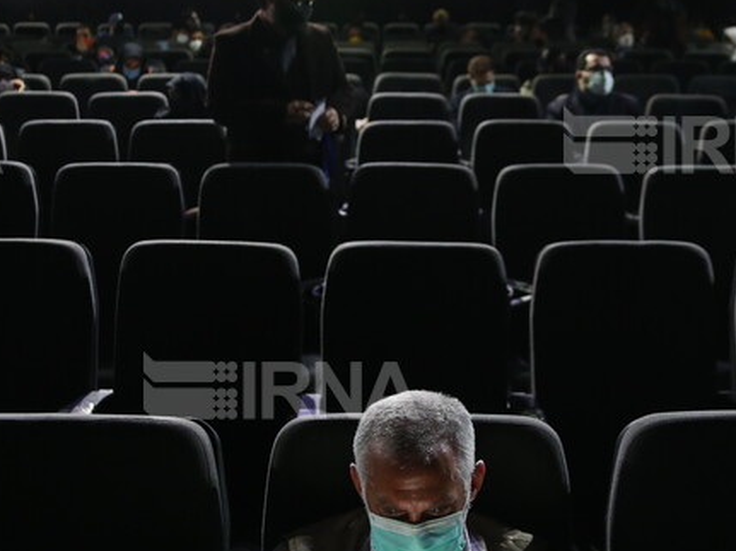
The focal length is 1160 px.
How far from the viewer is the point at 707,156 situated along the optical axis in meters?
5.07

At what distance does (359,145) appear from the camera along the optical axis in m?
4.95

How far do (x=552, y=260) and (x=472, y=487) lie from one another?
4.04 feet

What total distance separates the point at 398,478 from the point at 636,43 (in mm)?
12641

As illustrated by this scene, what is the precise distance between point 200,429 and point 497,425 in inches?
16.9

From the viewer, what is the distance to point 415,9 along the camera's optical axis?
18032 mm

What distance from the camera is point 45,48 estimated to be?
12216mm

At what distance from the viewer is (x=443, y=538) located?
1458 mm

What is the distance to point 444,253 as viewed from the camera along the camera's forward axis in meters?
2.66

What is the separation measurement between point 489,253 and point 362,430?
1.23m

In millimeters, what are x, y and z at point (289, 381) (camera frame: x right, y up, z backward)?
(-177, -241, -2629)

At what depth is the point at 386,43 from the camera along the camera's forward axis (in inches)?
556

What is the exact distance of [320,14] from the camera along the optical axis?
1781 centimetres

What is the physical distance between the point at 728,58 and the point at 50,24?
10752 mm

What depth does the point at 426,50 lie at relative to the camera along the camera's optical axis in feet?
40.1

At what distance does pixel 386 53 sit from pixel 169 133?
639 centimetres

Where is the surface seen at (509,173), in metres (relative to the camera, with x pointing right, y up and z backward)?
(0.48, 0.34, -3.90)

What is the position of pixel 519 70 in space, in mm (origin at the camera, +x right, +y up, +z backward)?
(1278, 1709, -9821)
